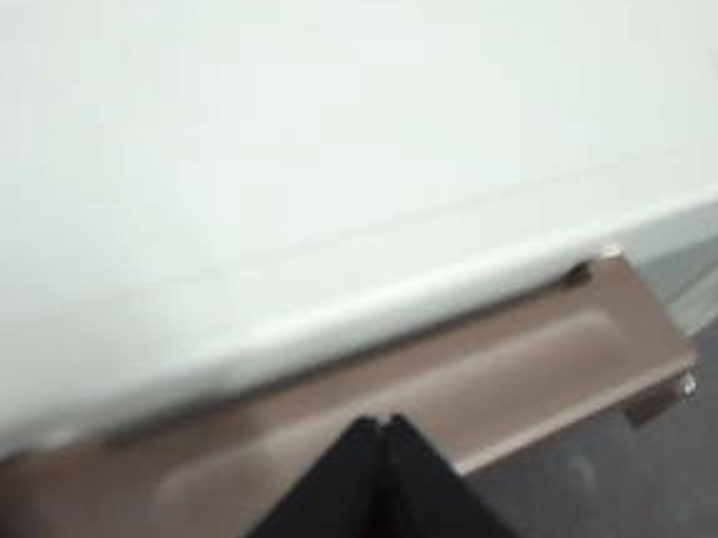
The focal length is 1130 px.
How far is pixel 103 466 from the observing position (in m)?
0.161

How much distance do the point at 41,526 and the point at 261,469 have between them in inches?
1.31

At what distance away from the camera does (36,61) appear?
180 millimetres

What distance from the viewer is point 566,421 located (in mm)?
203

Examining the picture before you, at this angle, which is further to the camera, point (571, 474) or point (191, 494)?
point (571, 474)

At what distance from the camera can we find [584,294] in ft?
0.724

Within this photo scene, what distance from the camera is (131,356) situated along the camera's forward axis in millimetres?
160

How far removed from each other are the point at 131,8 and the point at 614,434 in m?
0.330

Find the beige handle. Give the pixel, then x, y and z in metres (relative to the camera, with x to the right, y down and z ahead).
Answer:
(276, 454), at (-0.013, 0.028, 0.174)

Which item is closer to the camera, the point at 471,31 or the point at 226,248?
the point at 226,248

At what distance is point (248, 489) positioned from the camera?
0.554 feet

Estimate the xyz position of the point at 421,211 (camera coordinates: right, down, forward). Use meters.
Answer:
(0.011, -0.010, 0.199)

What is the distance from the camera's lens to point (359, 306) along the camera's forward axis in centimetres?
18.3

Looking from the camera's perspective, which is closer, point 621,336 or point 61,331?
point 61,331

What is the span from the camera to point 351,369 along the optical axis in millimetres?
189

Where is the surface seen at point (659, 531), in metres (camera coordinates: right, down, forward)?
(0.119, 0.104, 0.452)

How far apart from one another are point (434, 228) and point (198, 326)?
0.163 ft

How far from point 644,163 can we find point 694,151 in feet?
0.056
